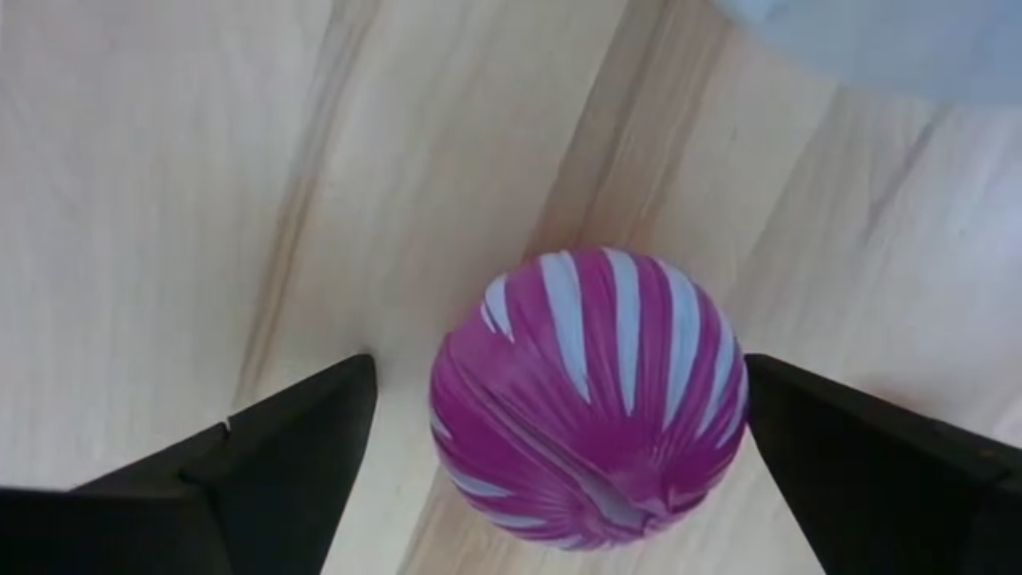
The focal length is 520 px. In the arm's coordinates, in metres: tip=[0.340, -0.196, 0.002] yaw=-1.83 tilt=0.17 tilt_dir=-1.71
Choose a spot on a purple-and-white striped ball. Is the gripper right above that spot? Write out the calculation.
Purple-and-white striped ball: pixel (591, 385)
Spot straight below the gripper: (563, 382)
Offset right in the image: about -0.003 m
Offset up in the image: about 0.015 m
Image right, in the arm's axes = (cos(yaw), sin(yaw)) = (cos(-1.83), sin(-1.83)) = (-0.256, -0.967)
Image up, in the arm's axes = (-sin(yaw), cos(yaw)) = (0.967, -0.256)
Move = offset right * image right + offset up * image up = -0.003 * (-0.256, -0.967) + 0.015 * (0.967, -0.256) = (0.015, -0.001) m
New position = tip + move = (0.340, -0.196) + (0.015, -0.001) = (0.355, -0.197) m
Length of the move = sqrt(0.015^2 + (-0.001)^2) = 0.015 m
Lined up (within 0.02 m)? 0.015 < 0.02, so yes
